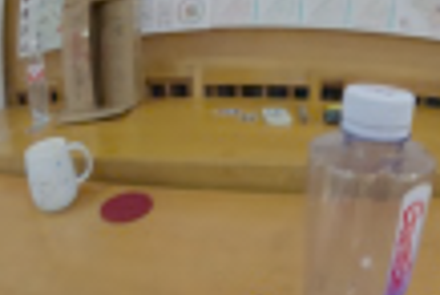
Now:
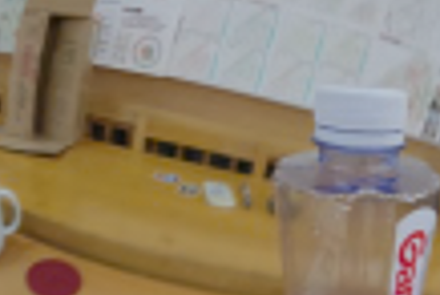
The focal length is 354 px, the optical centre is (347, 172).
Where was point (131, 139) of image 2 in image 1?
[191, 89]
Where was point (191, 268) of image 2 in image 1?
[253, 173]
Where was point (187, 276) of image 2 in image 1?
[250, 182]
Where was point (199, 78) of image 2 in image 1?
[245, 22]
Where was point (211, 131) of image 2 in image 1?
[265, 67]
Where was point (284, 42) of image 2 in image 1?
out of view
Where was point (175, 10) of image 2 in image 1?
out of view
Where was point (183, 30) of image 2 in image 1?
out of view
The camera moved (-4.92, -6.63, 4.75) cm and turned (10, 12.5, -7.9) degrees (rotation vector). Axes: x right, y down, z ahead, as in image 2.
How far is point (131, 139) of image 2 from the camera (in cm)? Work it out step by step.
Match in image 1: (191, 89)
Lens distortion: too large to triangulate
Estimated depth ~ 81.5 cm
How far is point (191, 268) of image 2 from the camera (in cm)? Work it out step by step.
Match in image 1: (253, 173)
Lens distortion: too large to triangulate
Estimated depth ~ 43.3 cm
